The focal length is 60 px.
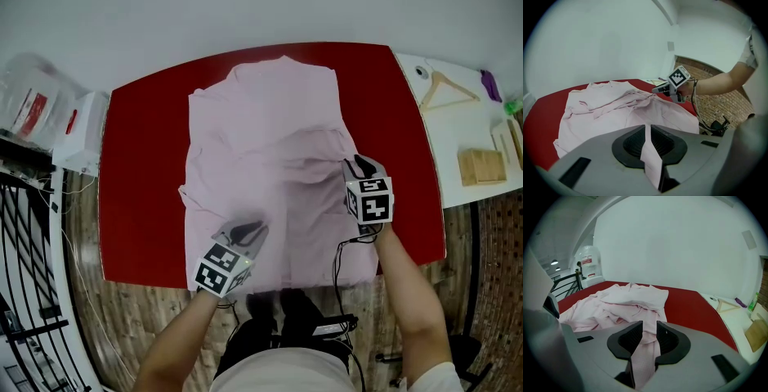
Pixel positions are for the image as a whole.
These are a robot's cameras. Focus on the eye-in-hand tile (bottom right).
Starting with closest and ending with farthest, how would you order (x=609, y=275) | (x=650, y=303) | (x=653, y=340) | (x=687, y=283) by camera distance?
(x=653, y=340), (x=650, y=303), (x=687, y=283), (x=609, y=275)

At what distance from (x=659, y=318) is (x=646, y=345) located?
0.312 ft

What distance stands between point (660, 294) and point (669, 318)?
0.568ft

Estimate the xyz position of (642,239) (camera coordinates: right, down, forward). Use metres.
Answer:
(-0.054, -0.508, 0.430)

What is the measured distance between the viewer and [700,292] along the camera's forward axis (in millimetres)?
431

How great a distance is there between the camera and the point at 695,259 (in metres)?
0.358

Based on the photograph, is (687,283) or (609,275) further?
(609,275)

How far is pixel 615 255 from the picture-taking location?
58.0 centimetres

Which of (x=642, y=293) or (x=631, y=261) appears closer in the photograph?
(x=642, y=293)

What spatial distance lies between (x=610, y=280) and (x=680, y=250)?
920mm

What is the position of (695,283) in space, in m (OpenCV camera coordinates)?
(0.418, -0.090, 0.428)

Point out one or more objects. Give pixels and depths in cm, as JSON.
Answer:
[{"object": "shirt", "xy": [626, 297], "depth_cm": 30.8}]

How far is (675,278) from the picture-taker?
47.7cm

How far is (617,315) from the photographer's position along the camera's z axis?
0.591 feet

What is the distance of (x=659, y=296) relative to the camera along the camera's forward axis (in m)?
0.322

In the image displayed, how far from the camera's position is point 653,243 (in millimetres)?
419

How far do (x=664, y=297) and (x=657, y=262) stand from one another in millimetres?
347

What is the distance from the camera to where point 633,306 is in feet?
0.782
